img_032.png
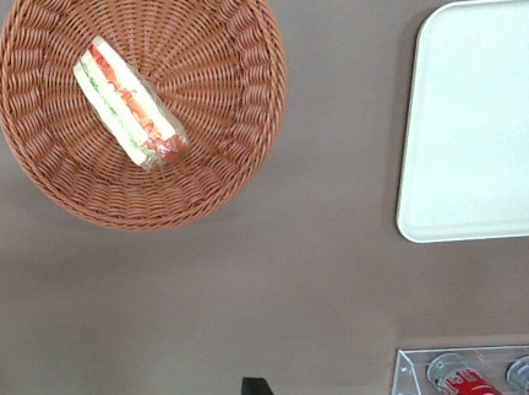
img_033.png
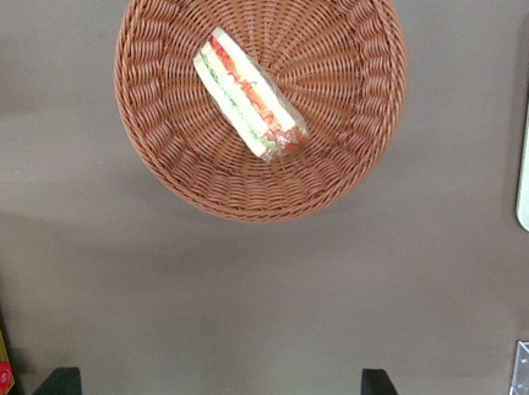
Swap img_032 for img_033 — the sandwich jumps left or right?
right

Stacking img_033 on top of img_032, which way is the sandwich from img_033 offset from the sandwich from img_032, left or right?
right

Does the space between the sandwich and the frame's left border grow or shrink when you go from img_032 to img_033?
grow

